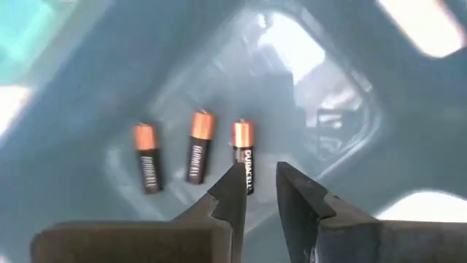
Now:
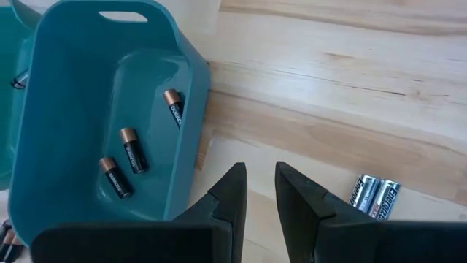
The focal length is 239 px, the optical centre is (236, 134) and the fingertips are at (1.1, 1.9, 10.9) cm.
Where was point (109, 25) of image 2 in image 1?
out of view
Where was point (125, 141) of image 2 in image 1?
[195, 133]
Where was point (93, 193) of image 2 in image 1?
[104, 163]
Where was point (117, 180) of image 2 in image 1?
[154, 170]
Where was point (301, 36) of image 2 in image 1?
out of view
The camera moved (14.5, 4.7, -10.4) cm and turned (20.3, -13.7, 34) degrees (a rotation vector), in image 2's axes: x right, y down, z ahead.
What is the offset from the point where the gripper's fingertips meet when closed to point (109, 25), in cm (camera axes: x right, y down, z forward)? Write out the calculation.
Same point in image 1: out of view, so can't triangulate
Depth: about 21.1 cm
Right of the camera: about -11.4 cm
Down from the camera: about -9.7 cm
Offset = (right, down, depth) - fingertips = (-11.4, -9.7, 21.1) - (1.1, 1.9, 10.9) = (-12.5, -11.6, 10.2) cm
Between the fingers? no
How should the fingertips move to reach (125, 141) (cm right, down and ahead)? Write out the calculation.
Same point in image 1: (195, 133)
Lens distortion: small
Corrected for the turn = (195, 133) rotated by (-20.3, 13.7, -34) degrees = (282, 224)
Shift in x = 282 - 125 = 157 px
Pixels from centre = 282 - 236 = 46 px
Depth = (focal length * move right - pixels from centre * move ahead) / shift = (239 * 14.5 - 46 * (-10.4)) / 157 = (3465.5 - (-478.4)) / 157 = 3943.9 / 157 = 25.1 cm
Right of the camera = (x - centre x) * depth / focal length = (125 - 236) * 25.1 / 239 = -11.7 cm
Down from the camera = (y - centre y) * depth / focal length = (141 - 134) * 25.1 / 239 = 0.7 cm
Offset = (right, down, depth) - fingertips = (-11.7, 0.7, 25.1) - (1.1, 1.9, 10.9) = (-12.8, -1.2, 14.2) cm
Between the fingers? no
